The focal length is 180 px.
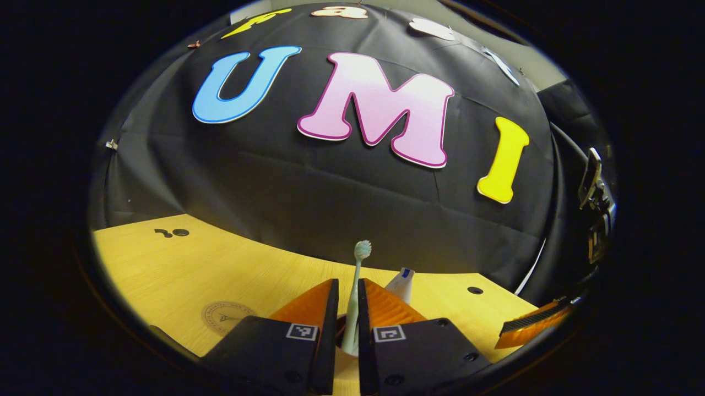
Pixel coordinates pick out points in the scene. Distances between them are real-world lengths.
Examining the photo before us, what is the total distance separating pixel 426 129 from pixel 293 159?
12.84 inches

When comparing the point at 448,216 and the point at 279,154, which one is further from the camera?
the point at 448,216

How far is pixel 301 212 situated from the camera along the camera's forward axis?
0.407 m

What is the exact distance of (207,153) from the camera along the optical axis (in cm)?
34.9

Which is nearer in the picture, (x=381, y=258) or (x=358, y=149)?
(x=358, y=149)

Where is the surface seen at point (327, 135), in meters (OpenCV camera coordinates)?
(-0.056, -0.171, 0.361)

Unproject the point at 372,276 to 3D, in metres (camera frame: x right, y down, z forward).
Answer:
(0.048, 0.211, 0.407)

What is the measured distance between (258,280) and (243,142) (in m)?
0.360

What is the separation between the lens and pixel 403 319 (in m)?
0.075

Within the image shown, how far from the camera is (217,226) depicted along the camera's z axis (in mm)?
419

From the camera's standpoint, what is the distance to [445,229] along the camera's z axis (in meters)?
0.428

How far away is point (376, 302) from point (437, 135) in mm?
429

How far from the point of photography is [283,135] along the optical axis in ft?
1.166

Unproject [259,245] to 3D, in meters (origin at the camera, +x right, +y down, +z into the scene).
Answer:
(-0.254, 0.131, 0.420)

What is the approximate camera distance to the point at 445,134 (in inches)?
14.74

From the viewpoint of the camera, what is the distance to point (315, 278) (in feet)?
1.148

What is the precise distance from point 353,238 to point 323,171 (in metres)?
0.199

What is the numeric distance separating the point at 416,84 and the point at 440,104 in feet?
0.289

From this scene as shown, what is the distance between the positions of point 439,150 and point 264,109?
1.471 ft

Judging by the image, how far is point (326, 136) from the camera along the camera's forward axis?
36.2cm
